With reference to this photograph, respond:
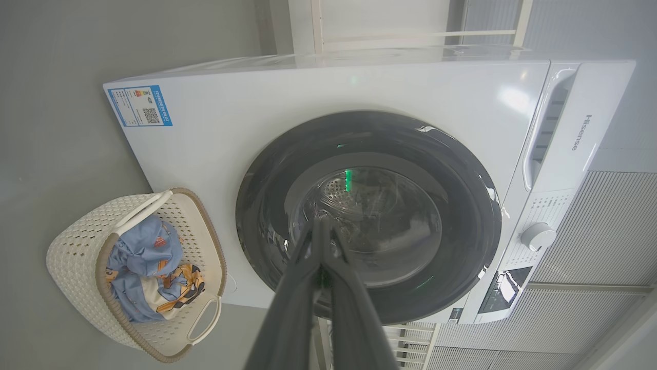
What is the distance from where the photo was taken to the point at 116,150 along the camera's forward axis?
0.45 metres

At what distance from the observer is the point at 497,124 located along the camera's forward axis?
1.130 feet

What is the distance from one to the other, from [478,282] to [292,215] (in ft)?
1.20

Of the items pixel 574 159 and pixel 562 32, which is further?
pixel 562 32

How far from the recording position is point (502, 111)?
13.17 inches

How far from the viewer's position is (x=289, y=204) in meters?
0.45

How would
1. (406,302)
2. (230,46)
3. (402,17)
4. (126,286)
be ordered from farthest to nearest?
1. (402,17)
2. (230,46)
3. (406,302)
4. (126,286)

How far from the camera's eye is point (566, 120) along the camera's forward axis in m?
0.33

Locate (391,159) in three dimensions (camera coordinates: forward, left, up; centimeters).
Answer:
(39.0, -9.9, 2.8)

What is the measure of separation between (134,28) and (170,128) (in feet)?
0.79

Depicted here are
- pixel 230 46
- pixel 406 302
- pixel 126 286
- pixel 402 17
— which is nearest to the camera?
pixel 126 286

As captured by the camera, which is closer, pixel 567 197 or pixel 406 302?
pixel 567 197

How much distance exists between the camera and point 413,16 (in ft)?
3.22

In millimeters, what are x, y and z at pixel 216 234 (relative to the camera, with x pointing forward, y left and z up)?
(542, 236, -120)

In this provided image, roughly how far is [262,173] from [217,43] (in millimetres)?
518

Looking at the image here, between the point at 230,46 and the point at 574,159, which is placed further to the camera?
the point at 230,46

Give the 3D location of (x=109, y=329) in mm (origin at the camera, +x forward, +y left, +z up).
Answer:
(372, 332, -232)

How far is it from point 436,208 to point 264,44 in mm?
739

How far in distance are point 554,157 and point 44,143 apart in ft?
2.40

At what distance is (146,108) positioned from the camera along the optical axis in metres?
0.41

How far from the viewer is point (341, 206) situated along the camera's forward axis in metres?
0.50

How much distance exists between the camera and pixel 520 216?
16.38 inches

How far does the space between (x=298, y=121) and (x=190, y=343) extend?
0.45 metres
